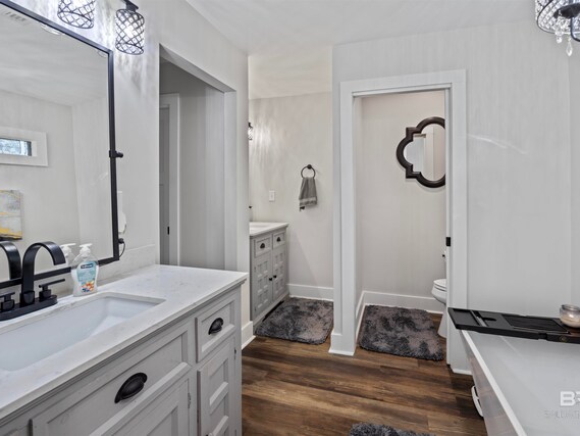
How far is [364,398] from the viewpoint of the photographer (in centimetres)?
195

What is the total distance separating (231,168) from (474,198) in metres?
1.82

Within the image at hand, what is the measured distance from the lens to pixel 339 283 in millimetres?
2510

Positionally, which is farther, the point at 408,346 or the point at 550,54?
the point at 408,346

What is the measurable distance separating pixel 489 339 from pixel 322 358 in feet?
4.12

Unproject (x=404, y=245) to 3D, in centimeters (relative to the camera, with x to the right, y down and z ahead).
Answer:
(127, 30, 344)

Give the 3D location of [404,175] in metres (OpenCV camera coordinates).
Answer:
(1.25, -0.47, 3.39)

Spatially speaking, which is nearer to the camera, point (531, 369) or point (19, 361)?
point (19, 361)

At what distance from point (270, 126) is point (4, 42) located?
2.95 metres

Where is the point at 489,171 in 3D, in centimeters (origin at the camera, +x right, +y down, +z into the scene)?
(138, -32, 212)

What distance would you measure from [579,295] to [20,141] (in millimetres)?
2927

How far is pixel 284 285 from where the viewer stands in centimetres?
375

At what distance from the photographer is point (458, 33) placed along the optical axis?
217cm

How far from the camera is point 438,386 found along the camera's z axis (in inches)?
80.9

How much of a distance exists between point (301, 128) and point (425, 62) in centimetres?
173

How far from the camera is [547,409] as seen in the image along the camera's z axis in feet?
4.40

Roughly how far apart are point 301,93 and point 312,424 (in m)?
3.23

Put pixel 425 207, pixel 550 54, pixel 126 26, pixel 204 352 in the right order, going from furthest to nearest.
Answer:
1. pixel 425 207
2. pixel 550 54
3. pixel 126 26
4. pixel 204 352

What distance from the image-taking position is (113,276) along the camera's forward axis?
4.85 feet

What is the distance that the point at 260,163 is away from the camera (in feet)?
13.0

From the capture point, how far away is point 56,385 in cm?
69

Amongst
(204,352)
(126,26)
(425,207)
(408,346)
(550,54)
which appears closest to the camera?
(204,352)
